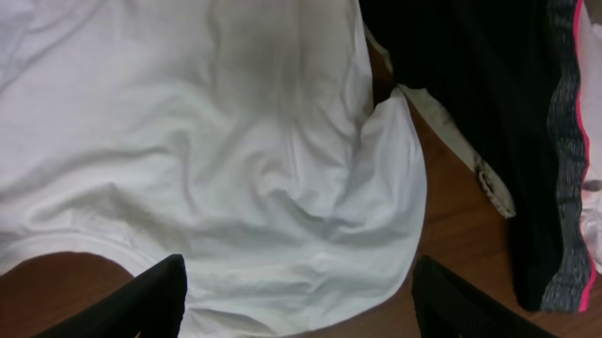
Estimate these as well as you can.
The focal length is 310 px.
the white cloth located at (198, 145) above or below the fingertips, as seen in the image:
above
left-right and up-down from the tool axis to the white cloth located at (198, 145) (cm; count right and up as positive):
[-9.8, -3.2]
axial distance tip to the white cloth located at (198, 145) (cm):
20.3
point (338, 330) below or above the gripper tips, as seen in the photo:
below
